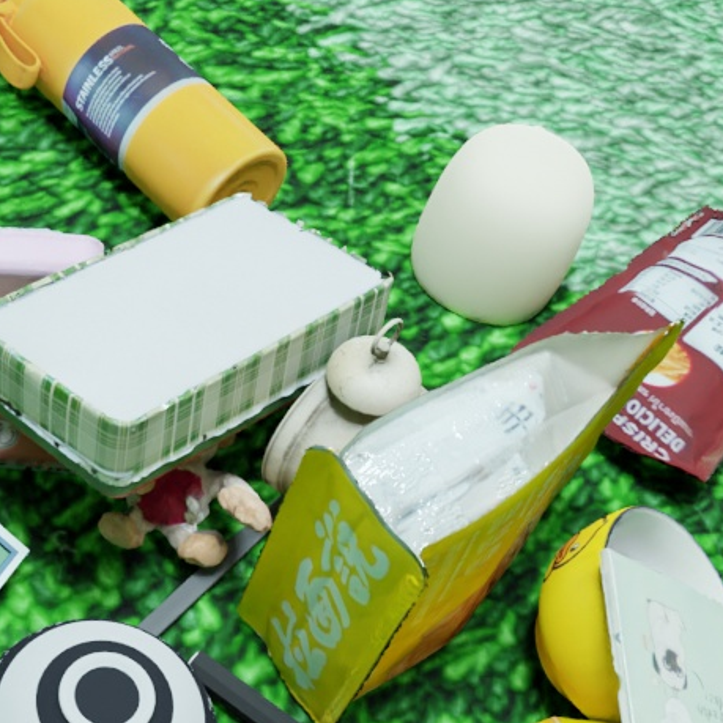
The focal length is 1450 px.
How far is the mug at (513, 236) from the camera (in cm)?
88.8
